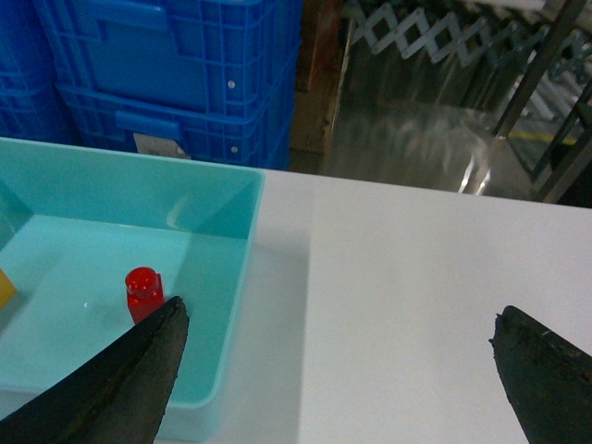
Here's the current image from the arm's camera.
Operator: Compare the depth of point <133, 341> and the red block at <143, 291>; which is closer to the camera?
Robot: point <133, 341>
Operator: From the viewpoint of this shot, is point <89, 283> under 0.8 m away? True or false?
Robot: true
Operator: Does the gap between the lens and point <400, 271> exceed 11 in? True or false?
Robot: true
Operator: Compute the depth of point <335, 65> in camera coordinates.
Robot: 1075 mm
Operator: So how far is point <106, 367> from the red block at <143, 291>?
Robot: 272 mm
